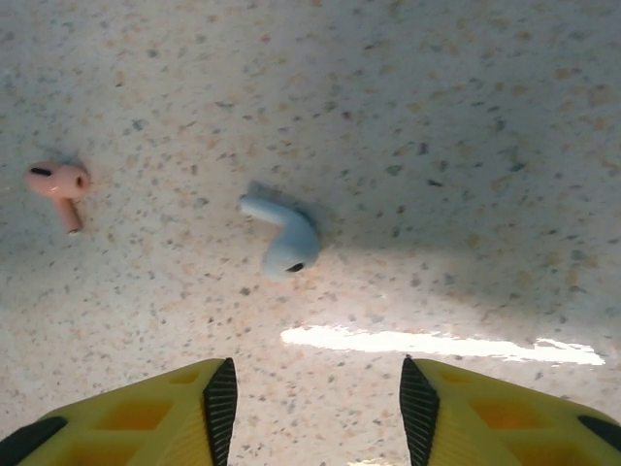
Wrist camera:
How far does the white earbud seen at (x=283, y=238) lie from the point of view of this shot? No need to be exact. The white earbud seen at (x=283, y=238) sits about 0.12 metres away.
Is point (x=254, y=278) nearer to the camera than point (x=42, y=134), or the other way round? The closer one is point (x=254, y=278).
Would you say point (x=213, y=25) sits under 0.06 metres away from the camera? no
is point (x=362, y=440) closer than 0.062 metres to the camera no
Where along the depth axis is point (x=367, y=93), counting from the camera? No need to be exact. 0.11 metres, roughly.
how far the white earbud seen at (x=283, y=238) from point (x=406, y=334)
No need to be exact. Roughly 0.05 metres in a straight line.
